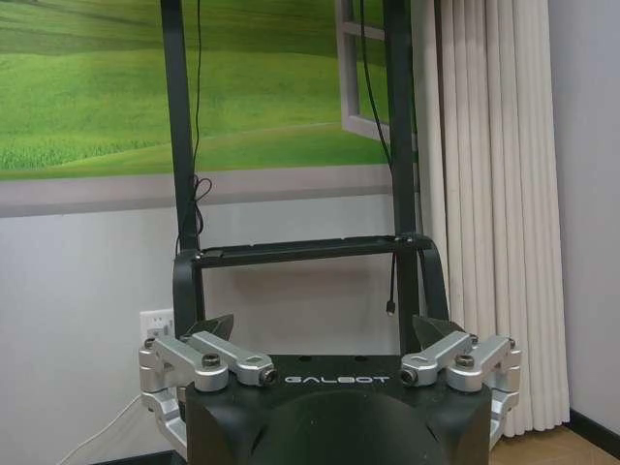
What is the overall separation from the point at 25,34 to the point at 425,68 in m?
0.949

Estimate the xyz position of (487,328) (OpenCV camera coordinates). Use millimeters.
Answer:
(468, 240, 975)

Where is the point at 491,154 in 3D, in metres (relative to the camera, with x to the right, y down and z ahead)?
(0.476, -0.209, 0.969)

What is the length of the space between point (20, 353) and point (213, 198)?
1.933ft

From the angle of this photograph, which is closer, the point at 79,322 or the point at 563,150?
the point at 79,322

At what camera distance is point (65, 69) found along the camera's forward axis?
2.895ft

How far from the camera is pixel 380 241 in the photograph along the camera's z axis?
2.547ft

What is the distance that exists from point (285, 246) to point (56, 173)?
0.585 m

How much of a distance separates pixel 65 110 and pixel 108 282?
0.420 m

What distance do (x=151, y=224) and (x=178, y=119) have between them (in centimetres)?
27.7

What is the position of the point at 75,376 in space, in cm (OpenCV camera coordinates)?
(-57.0, 34.7, 92.7)

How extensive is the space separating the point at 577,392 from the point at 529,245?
0.442 meters

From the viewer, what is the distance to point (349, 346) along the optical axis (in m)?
1.067

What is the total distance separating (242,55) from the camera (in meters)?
0.962

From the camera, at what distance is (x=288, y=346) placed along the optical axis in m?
1.030

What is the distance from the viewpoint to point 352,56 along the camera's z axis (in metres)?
1.022

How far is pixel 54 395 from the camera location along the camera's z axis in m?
0.920

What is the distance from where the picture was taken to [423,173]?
1.000 meters

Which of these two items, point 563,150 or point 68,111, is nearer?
point 68,111

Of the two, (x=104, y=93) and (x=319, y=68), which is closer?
(x=104, y=93)

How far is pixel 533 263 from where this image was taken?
3.282 feet
